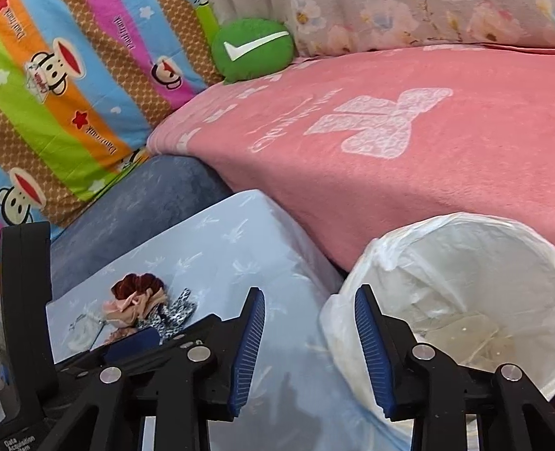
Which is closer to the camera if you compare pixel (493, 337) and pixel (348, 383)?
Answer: pixel (348, 383)
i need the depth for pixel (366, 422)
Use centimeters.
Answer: 20.3
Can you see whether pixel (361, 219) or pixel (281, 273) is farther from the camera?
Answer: pixel (361, 219)
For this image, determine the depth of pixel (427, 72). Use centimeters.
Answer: 58.5
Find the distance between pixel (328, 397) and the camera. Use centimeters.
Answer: 23.4
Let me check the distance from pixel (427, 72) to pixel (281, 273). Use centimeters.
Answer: 58.8
